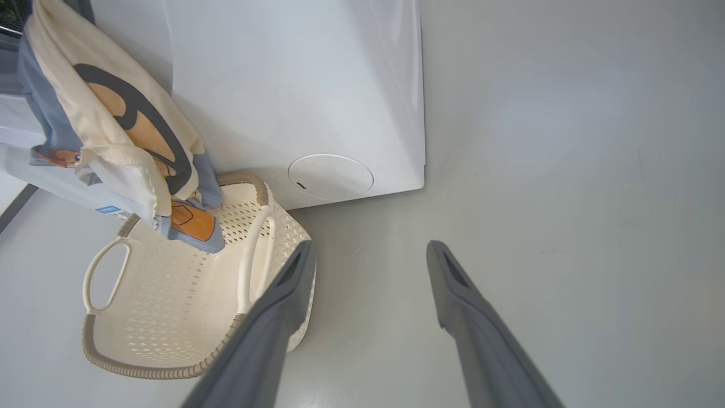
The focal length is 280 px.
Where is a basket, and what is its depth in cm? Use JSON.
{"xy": [187, 290], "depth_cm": 46.3}
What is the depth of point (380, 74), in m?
0.223
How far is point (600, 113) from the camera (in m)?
0.337
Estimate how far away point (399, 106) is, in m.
0.266
